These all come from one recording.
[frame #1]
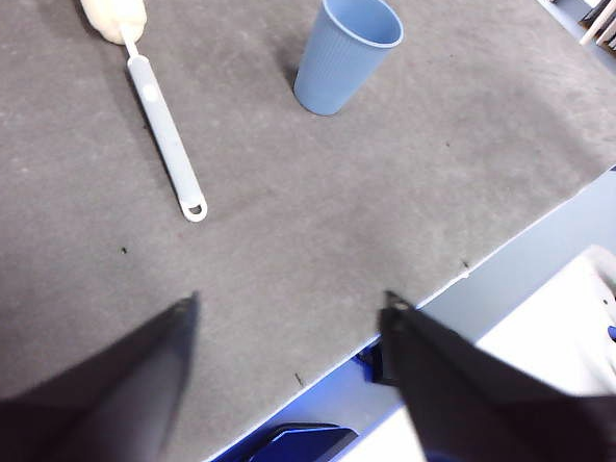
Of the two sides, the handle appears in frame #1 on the left.
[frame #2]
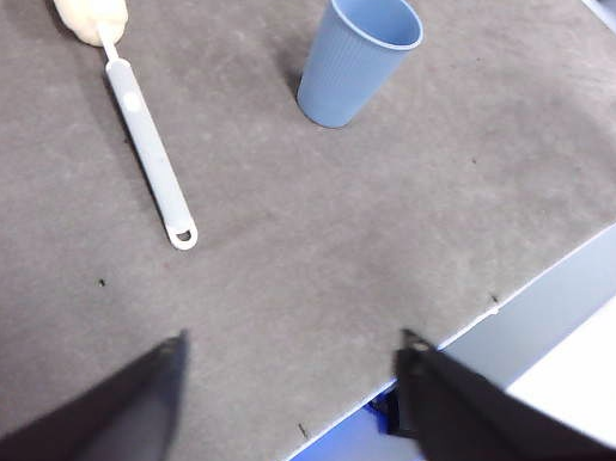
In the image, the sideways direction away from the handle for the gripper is right.
